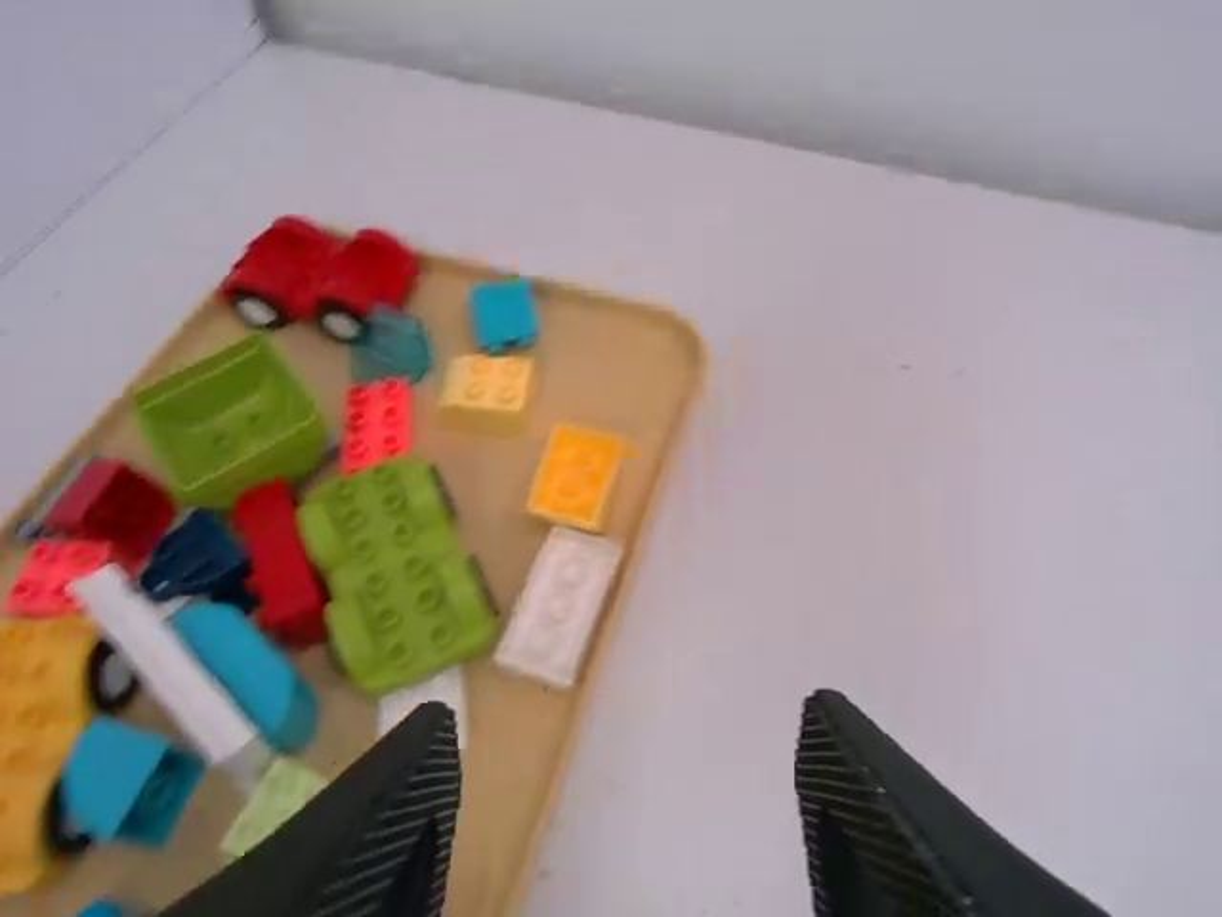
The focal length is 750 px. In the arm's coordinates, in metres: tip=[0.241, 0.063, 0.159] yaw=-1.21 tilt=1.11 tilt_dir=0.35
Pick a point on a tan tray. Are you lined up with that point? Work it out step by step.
Tan tray: at (671, 365)
Spot straight below the gripper: below the picture
Error right in the picture ≈ 0.025 m
Error up in the picture ≈ 0.247 m
Picture right, in the arm's axes = (cos(yaw), sin(yaw)) = (cos(-1.21), sin(-1.21)) = (0.353, -0.936)
Picture up, in the arm's axes = (-sin(yaw), cos(yaw)) = (0.936, 0.353)
Move = error right × picture right + error up × picture up = 0.025 × (0.353, -0.936) + 0.247 × (0.936, 0.353) = (0.240, 0.064) m
New position = tip + move = (0.241, 0.063) + (0.240, 0.064) = (0.481, 0.127) m
Length of the move = √(0.240² + 0.064²) = 0.248 m
Lined up (within 0.02 m)? 0.248 ≥ 0.02, so no
